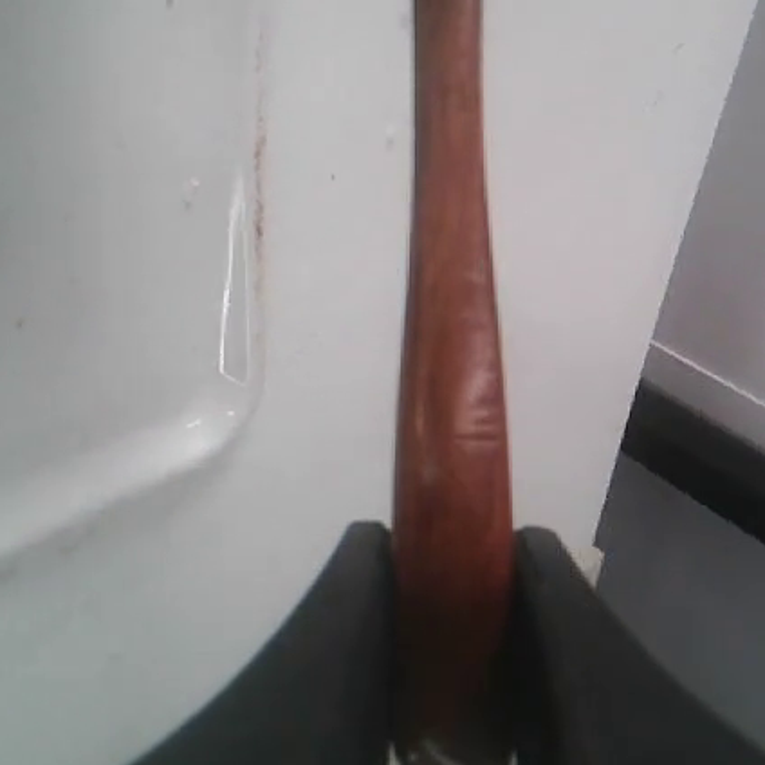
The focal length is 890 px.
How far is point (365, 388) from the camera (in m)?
0.377
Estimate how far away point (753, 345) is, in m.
0.793
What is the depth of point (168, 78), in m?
0.249
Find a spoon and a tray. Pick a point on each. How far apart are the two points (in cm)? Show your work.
Spoon: pixel (451, 325), depth ~ 10.9 cm
Tray: pixel (60, 271), depth ~ 25.1 cm
Gap in the image plane ~ 11.3 cm
Depth gap = 25.1 - 10.9 = 14.2 cm
Straight-line distance = sqrt(gap in the image plane**2 + depth gap**2) = sqrt(11.3**2 + 14.2**2) = 18.1 cm
